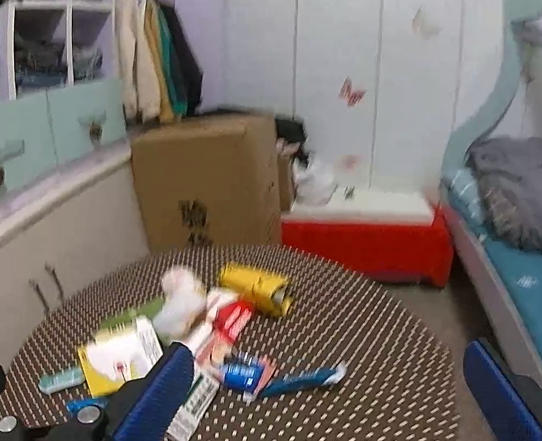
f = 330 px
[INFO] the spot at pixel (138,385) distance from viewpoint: 8.3 cm
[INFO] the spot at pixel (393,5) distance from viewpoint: 128.0 cm
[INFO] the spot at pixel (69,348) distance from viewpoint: 37.4 cm
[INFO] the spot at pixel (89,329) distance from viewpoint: 41.1 cm
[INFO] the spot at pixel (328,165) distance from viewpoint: 168.1 cm
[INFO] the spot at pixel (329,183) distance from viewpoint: 155.2 cm
